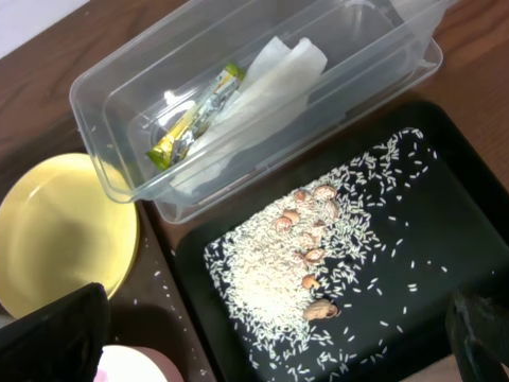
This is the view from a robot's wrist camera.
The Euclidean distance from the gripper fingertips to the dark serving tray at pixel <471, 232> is 26.6 cm.
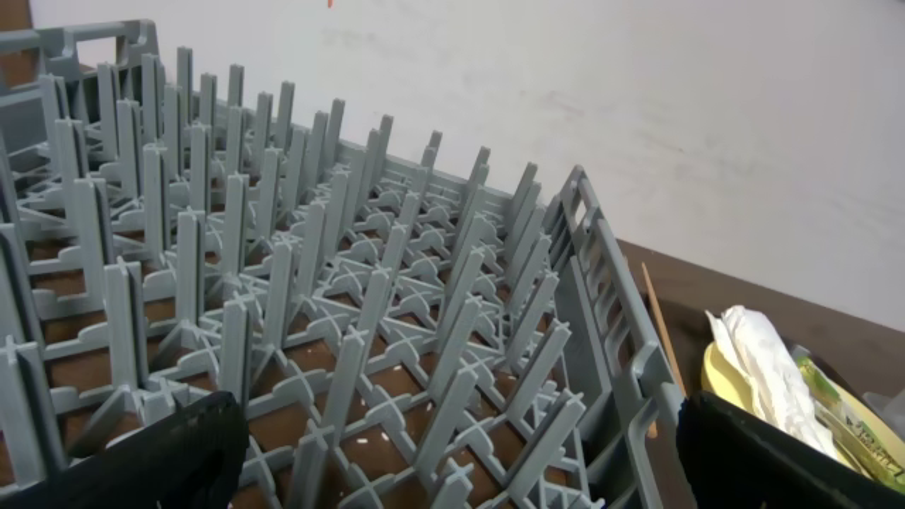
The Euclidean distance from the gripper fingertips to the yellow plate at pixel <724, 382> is 39.8 cm.
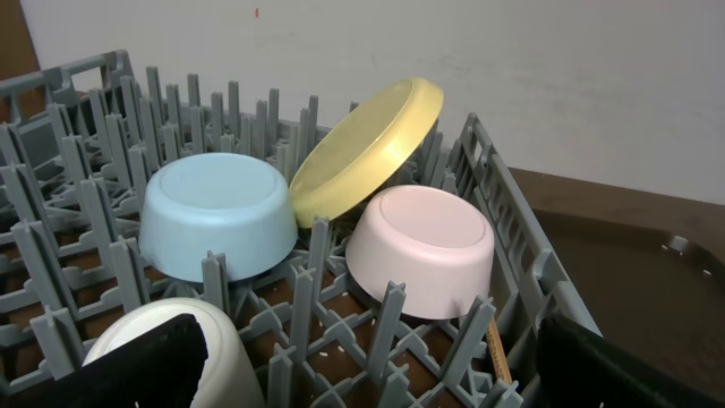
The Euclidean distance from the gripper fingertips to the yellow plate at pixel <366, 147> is 20.2 cm.
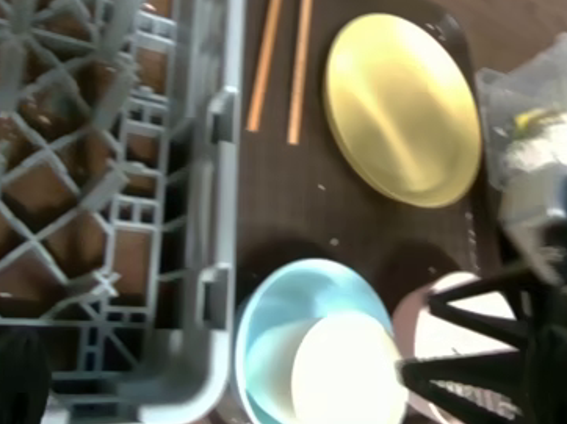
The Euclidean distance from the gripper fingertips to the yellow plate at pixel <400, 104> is 41.3 cm.
